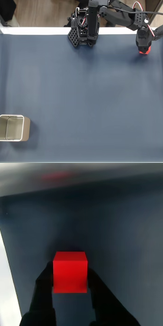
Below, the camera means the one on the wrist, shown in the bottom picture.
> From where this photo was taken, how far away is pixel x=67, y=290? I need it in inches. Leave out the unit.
5.4
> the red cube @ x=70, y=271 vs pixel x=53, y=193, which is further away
pixel x=53, y=193
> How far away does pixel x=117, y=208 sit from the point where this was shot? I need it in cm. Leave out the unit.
16.9
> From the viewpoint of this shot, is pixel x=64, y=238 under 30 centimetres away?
yes
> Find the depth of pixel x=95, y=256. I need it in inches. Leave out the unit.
6.7
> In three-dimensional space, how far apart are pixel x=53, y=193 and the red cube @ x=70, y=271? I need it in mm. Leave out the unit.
90
